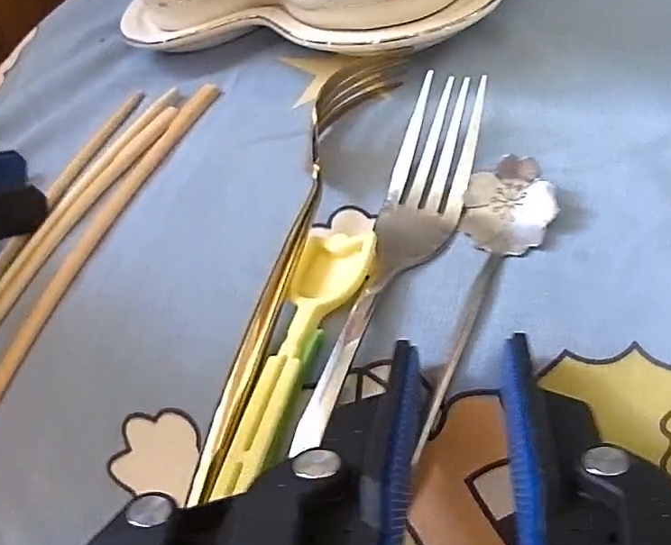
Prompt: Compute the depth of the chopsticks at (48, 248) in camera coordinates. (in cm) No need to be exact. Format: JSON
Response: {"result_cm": 19}

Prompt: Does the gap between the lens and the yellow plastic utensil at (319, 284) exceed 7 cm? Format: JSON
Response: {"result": true}

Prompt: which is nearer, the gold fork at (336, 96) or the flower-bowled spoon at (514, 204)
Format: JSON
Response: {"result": "flower-bowled spoon"}

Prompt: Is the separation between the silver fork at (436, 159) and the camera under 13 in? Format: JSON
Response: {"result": true}

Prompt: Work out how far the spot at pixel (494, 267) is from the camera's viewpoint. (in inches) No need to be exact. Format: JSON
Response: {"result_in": 6}

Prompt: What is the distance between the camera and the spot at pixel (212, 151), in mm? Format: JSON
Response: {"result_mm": 197}

